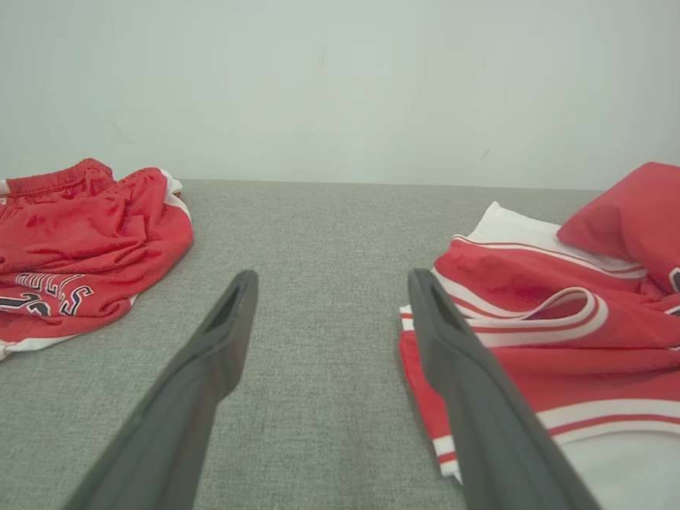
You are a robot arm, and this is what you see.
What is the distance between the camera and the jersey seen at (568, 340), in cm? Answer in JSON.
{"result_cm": 19}
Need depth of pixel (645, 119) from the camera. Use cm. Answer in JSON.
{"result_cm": 59}
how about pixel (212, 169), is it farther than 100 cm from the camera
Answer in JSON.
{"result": false}
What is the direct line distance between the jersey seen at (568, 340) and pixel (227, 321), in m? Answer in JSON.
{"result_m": 0.18}
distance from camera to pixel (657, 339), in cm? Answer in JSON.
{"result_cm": 19}
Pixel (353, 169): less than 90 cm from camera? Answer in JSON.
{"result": true}
